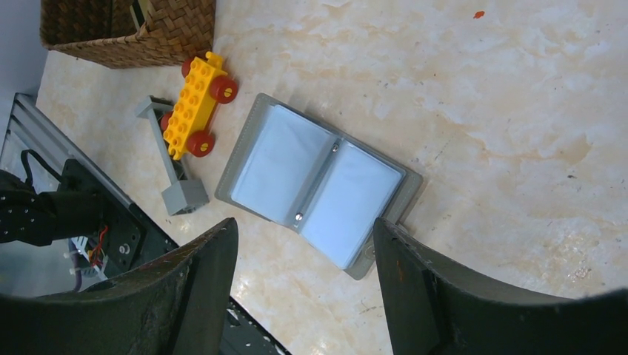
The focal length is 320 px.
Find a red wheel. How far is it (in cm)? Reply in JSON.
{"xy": [223, 86], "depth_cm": 32.0}
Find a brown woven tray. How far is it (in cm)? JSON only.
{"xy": [88, 31], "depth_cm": 41.8}
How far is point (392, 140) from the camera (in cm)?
26.4
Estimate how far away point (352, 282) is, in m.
0.28
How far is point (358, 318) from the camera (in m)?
0.28
